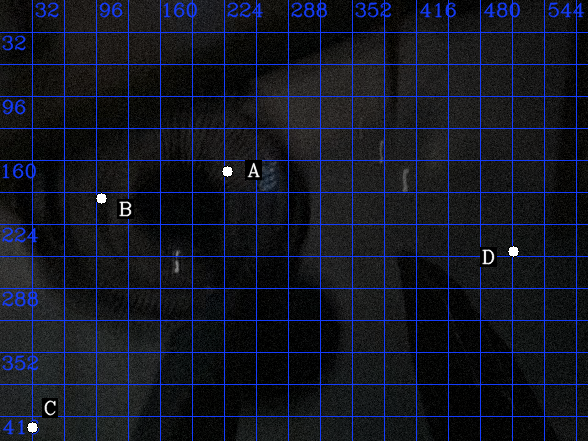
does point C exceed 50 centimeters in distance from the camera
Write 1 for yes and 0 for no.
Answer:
1
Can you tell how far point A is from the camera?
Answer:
48.1 centimeters.
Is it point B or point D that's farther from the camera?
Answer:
Point D.
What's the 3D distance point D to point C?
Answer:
115.0 centimeters.
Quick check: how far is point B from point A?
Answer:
15.3 centimeters.
